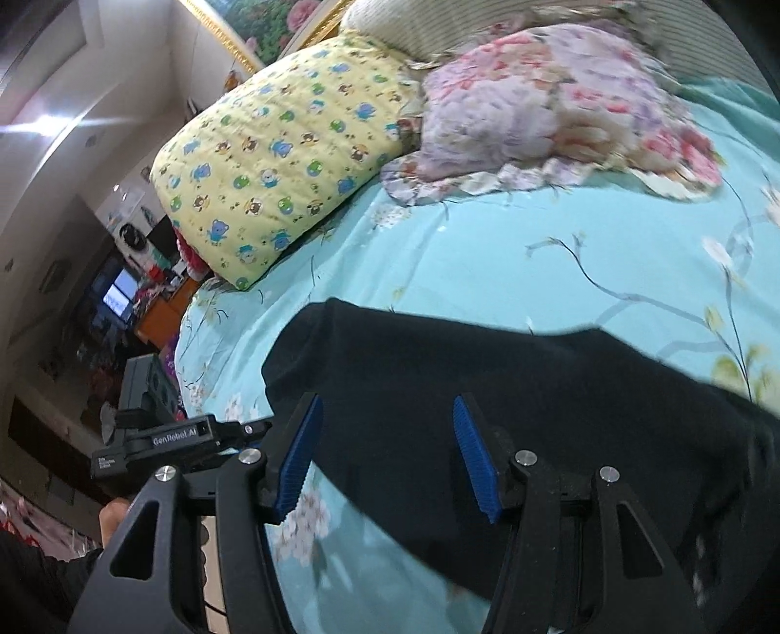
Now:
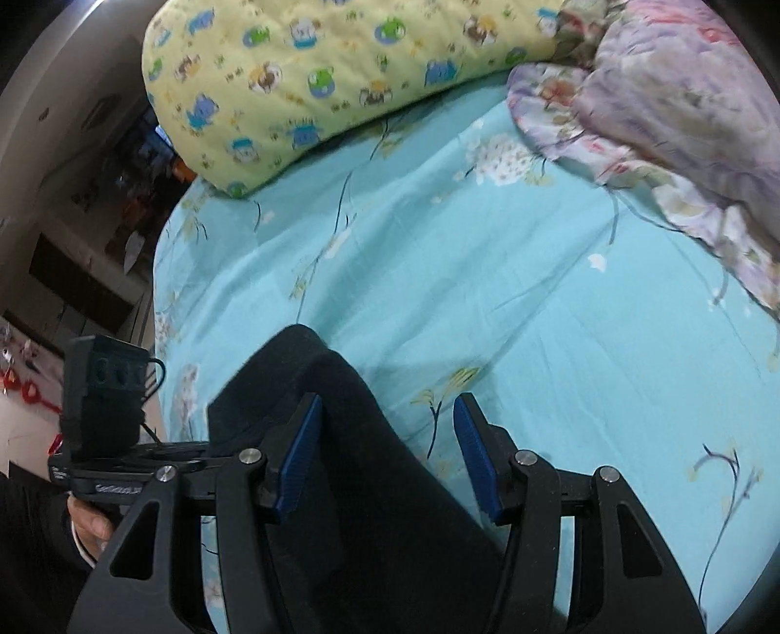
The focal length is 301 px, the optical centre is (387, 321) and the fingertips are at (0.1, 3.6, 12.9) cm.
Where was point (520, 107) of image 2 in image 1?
[390, 187]
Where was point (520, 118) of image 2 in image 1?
[392, 192]
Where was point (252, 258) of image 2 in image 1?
[266, 315]
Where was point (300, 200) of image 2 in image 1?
[286, 279]
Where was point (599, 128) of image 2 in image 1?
[432, 177]
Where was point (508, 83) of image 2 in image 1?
[381, 176]
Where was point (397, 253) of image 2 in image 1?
[351, 274]
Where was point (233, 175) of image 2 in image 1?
[240, 272]
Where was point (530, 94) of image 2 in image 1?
[394, 178]
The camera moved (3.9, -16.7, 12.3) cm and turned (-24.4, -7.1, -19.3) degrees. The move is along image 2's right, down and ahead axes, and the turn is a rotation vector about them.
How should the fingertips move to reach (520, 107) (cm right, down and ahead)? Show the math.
Match in image 1: (390, 187)
Lens distortion: too large to triangulate
Depth ≈ 17.6 cm
Right of the camera ≈ 10.6 cm
Down from the camera ≈ -17.1 cm
From the fingertips = (right, down, depth) - fingertips = (10.6, -17.1, 17.6) - (0.1, 3.6, 12.9) = (10.5, -20.7, 4.7) cm
Between the fingers? no
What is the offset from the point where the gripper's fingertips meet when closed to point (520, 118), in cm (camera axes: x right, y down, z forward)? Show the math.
Match in image 1: (392, 192)
Lens distortion: too large to triangulate
Depth ≈ 17.7 cm
Right of the camera ≈ 10.4 cm
Down from the camera ≈ -15.8 cm
From the fingertips = (right, down, depth) - fingertips = (10.4, -15.8, 17.7) - (0.1, 3.6, 12.9) = (10.3, -19.4, 4.8) cm
Between the fingers? no
